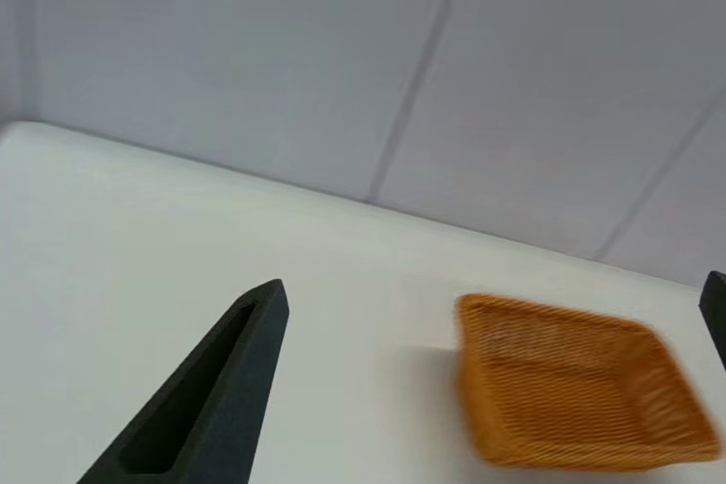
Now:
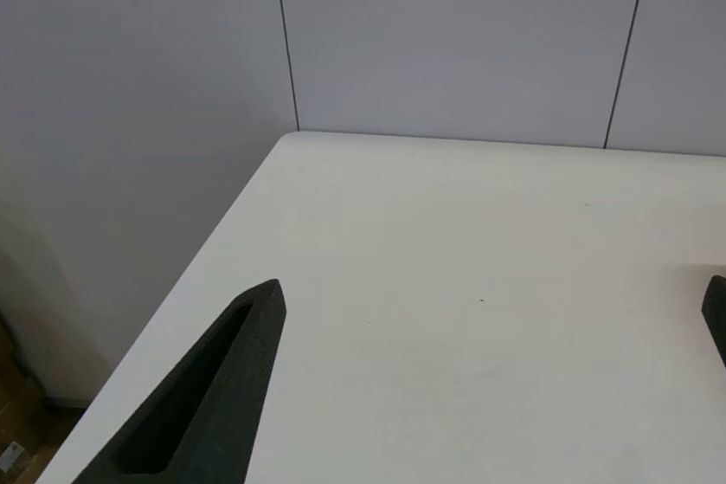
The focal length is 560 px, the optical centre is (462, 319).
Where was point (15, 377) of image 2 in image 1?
out of view
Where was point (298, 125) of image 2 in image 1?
[32, 111]
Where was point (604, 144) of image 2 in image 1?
[368, 198]
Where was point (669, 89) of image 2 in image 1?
[431, 166]
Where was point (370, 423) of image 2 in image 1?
out of view
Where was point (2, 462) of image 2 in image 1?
out of view
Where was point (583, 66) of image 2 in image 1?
[358, 131]
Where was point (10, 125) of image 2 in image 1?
out of view
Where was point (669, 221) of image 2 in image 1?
[410, 294]
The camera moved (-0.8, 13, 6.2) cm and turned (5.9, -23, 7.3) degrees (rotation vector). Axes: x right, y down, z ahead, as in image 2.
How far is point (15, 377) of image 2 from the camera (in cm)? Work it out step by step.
In image 1: out of view, so can't triangulate
Depth by eye ≈ 99.2 cm
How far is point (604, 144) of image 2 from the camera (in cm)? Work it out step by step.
In image 1: (368, 198)
Lens distortion: small
Corrected for the turn = (368, 198) rotated by (-5.9, 23, -7.3) degrees = (584, 255)
Disparity in y = 255 - 144 = 111 px
Pixels from centre = 255 - 319 = -64 px
Depth = (focal length · move down - pixels from centre · move ahead) / disparity = (560 · 13 - (-64) · 6.2) / 111 = (7280 - (-396.8)) / 111 = 7676.8 / 111 = 69.2 cm
